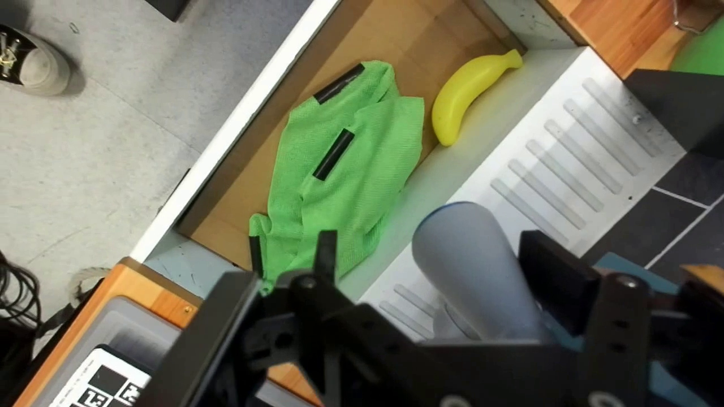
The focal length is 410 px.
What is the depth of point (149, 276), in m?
0.31
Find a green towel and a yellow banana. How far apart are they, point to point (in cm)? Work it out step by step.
Green towel: at (351, 176), depth ~ 35.4 cm
Yellow banana: at (467, 95), depth ~ 35.9 cm
Offset across the image ~ 12.2 cm
Depth offset = 35.9 - 35.4 = 0.5 cm
Straight-line distance = sqrt(offset across the image**2 + depth offset**2) = sqrt(12.2**2 + 0.5**2) = 12.2 cm
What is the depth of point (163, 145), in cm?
85.6
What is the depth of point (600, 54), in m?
0.28
